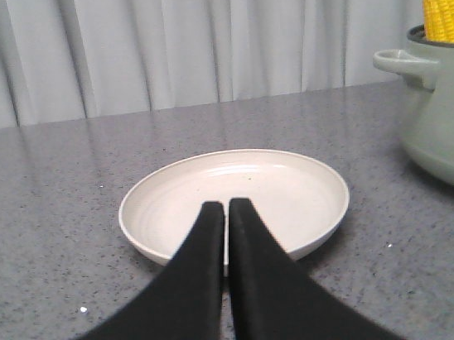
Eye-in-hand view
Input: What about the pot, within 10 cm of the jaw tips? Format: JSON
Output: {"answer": false}
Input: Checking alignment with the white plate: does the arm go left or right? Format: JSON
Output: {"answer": "right"}
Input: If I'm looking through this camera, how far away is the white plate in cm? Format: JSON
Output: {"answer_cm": 38.8}
